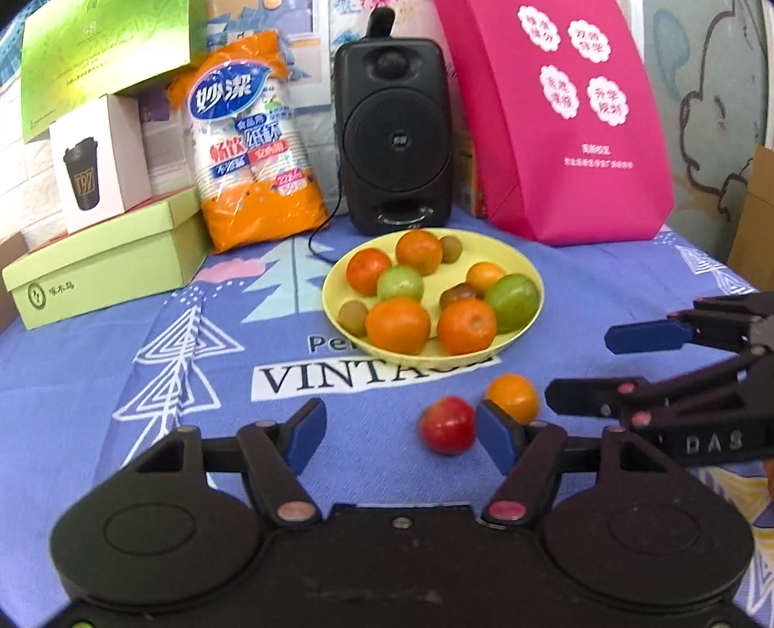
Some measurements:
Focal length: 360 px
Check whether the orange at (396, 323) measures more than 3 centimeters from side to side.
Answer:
Yes
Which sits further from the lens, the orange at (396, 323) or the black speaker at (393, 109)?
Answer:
The black speaker
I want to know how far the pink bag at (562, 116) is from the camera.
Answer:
34.5 centimeters
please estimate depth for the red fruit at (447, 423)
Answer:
17.9 centimeters
